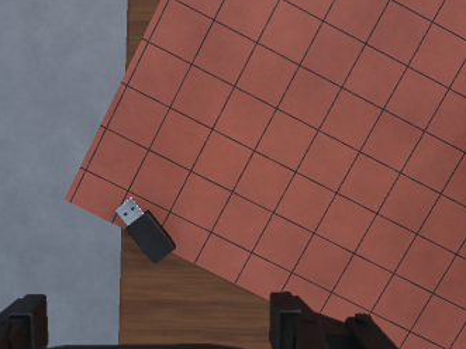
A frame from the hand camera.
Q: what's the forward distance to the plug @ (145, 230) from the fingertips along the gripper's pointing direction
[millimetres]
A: roughly 114 millimetres
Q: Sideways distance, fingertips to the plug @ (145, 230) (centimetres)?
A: left: 1.5 centimetres
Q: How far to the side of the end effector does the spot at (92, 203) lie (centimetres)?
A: left: 4.7 centimetres
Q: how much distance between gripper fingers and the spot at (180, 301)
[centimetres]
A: roughly 13.3 centimetres
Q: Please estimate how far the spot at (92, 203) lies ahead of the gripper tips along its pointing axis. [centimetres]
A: roughly 12.3 centimetres
